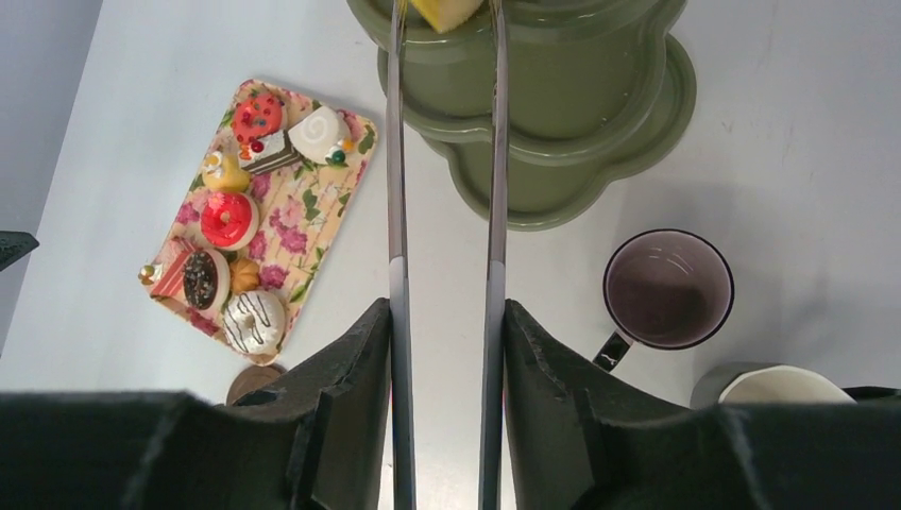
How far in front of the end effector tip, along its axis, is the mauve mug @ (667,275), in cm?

15.8cm

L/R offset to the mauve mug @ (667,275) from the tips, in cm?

Right by 19.1cm

